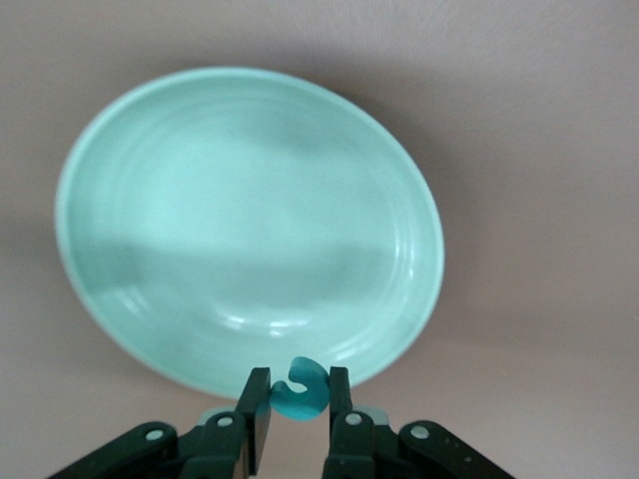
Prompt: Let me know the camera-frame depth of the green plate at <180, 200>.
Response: Maybe 206 millimeters.

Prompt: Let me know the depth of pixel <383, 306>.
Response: Maybe 228 millimeters.

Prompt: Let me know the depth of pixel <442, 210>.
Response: Maybe 213 millimeters.

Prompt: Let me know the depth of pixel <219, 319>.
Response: Maybe 242 millimeters.

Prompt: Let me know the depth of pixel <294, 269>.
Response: Maybe 225 millimeters.

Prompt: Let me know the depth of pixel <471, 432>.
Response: Maybe 298 millimeters.

